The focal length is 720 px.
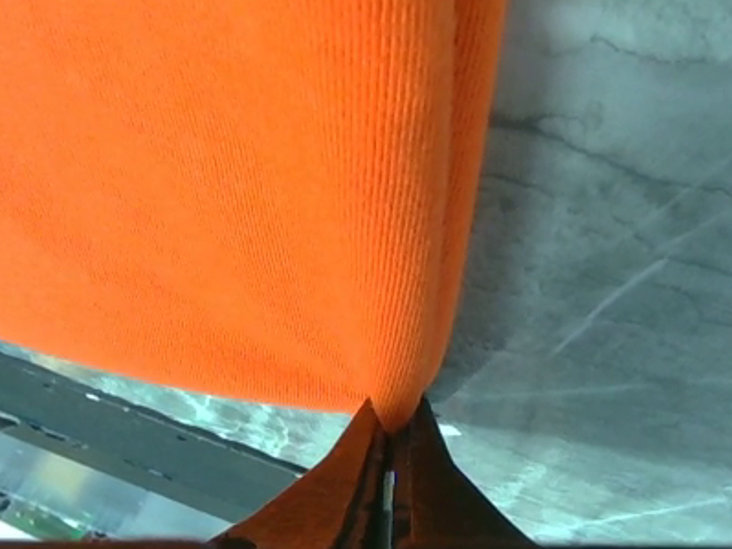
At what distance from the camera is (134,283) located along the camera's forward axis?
13.1 cm

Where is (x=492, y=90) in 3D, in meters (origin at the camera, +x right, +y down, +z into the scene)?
(0.013, -0.019, 0.074)

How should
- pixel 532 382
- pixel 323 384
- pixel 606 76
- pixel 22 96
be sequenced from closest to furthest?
1. pixel 606 76
2. pixel 22 96
3. pixel 532 382
4. pixel 323 384

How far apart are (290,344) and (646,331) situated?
0.064 metres

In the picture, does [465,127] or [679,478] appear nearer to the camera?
[465,127]

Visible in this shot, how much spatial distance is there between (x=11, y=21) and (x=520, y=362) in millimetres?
85

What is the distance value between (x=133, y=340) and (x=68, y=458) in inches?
9.59

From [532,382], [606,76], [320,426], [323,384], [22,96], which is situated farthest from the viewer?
[320,426]

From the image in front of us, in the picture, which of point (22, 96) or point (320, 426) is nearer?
point (22, 96)

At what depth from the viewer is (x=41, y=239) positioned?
0.419 ft

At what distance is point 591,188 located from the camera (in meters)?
0.080

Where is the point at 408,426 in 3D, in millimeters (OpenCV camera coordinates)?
(7, 26, 122)

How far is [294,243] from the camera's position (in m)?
0.106

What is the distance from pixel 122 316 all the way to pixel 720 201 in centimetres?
11.1

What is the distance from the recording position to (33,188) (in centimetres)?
11.5

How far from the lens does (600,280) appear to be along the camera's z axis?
92 mm

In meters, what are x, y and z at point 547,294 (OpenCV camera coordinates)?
(0.026, 0.003, 0.100)

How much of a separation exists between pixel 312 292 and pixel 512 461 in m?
0.068

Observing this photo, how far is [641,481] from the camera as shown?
0.137 m

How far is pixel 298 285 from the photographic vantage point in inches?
4.52

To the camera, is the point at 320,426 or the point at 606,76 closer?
the point at 606,76

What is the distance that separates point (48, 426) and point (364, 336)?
24.5 centimetres

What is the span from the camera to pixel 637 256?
86 mm
